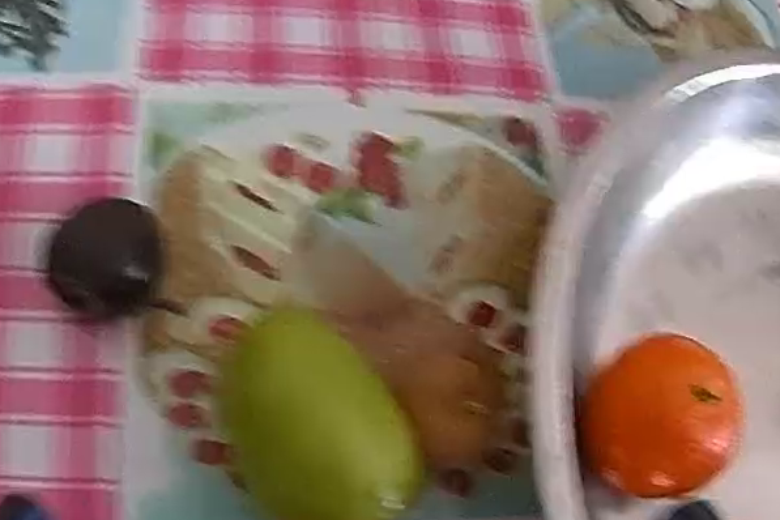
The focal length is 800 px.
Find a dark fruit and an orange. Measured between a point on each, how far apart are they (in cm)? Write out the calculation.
Dark fruit: pixel (105, 260), depth ~ 17.5 cm
Orange: pixel (663, 403), depth ~ 17.3 cm
Gap in the image plane ~ 13.1 cm
Depth gap = 17.5 - 17.3 = 0.2 cm
Distance = sqrt(gap in the image plane**2 + depth gap**2) = sqrt(13.1**2 + 0.2**2) = 13.1 cm
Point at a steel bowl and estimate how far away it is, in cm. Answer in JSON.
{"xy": [764, 208], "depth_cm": 23.9}
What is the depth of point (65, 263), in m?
0.175
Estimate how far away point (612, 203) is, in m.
0.200
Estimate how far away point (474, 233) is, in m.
0.218
